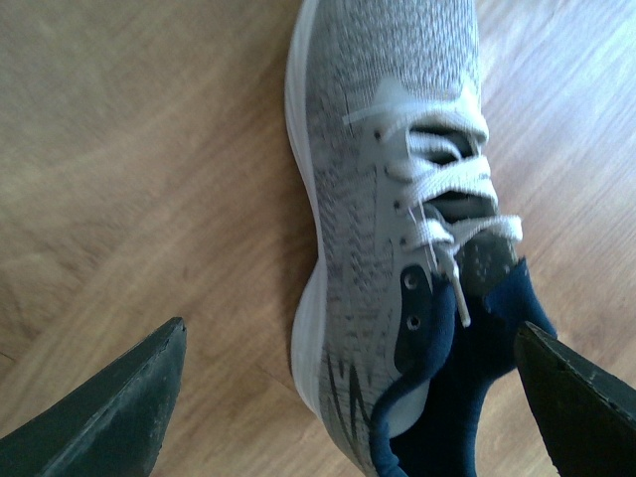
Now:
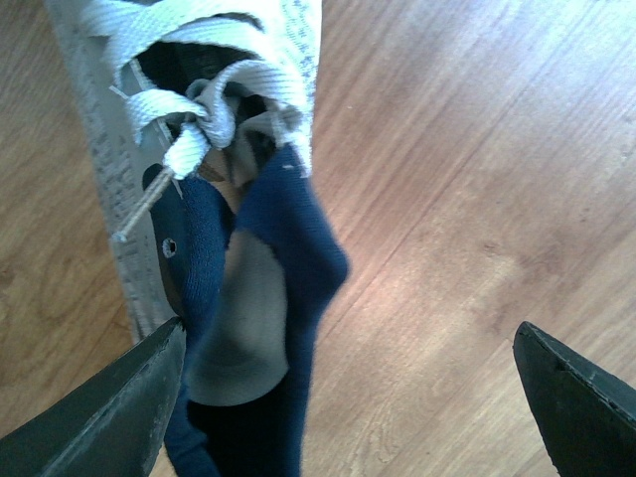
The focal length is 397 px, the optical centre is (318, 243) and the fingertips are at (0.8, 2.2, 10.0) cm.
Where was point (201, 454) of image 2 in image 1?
[400, 470]
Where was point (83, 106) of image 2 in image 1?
[353, 211]
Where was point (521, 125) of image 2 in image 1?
[581, 231]
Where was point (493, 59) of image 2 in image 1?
[566, 183]
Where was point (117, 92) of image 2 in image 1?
[411, 216]
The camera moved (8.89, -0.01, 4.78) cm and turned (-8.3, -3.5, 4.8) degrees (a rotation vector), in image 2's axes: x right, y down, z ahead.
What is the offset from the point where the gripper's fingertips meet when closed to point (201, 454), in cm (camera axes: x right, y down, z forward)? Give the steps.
Match in image 1: (400, 470)
Lens distortion: small
Corrected for the turn = (400, 470) rotated by (8.3, 3.5, -4.8) degrees = (435, 394)
Disparity in x = 435 - 201 = 234 px
Pixels from centre = 435 - 318 = 117 px
Depth = (focal length * move right - pixels from centre * move ahead) / disparity = (397 * 8.89 - 117 * 4.78) / 234 = (3529.33 - 559.26) / 234 = 2970.07 / 234 = 12.7 cm
Right of the camera = (x - centre x) * depth / focal length = (201 - 318) * 12.7 / 397 = -3.7 cm
Down from the camera = (y - centre y) * depth / focal length = (454 - 243) * 12.7 / 397 = 6.7 cm
Offset = (right, down, depth) - fingertips = (-3.7, 6.7, 12.7) - (0.8, 2.2, 10.0) = (-4.5, 4.5, 2.7) cm
Between the fingers? no
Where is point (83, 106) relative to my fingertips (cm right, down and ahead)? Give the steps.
Match in image 1: (353, 211)
Lens distortion: small
Corrected for the turn = (353, 211) rotated by (8.3, 3.5, -4.8) degrees = (373, 148)
Disparity in x = 373 - 83 = 290 px
Pixels from centre = 373 - 318 = 55 px
Depth = (focal length * move right - pixels from centre * move ahead) / disparity = (397 * 8.89 - 55 * 4.78) / 290 = (3529.33 - 262.9) / 290 = 3266.43 / 290 = 11.3 cm
Right of the camera = (x - centre x) * depth / focal length = (83 - 318) * 11.3 / 397 = -6.7 cm
Down from the camera = (y - centre y) * depth / focal length = (106 - 243) * 11.3 / 397 = -3.9 cm
Offset = (right, down, depth) - fingertips = (-6.7, -3.9, 11.3) - (0.8, 2.2, 10.0) = (-7.5, -6.1, 1.3) cm
Between the fingers? no
